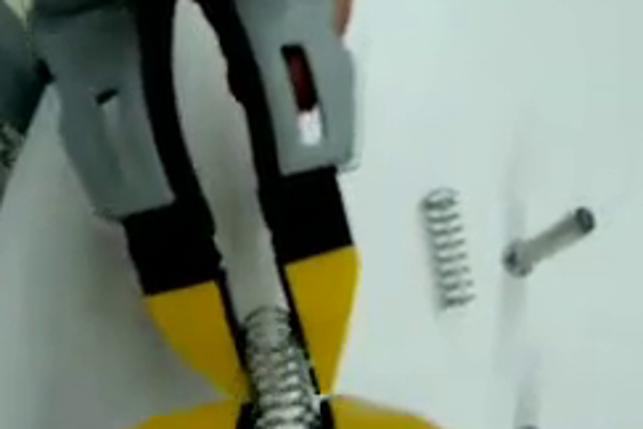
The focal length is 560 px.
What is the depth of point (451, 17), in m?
0.303
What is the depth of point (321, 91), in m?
0.145
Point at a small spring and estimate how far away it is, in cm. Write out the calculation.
Position in the image: (440, 210)
Endpoints: (436, 189), (460, 306)
Span in pixels = sqrt((460 - 436)**2 + (306 - 189)**2) = 119 px
Actual span ~ 5.3 cm
Depth = focal length * actual span / span in pixels = 560 * 5.3 / 119 = 24.9 cm
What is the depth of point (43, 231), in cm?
22.9
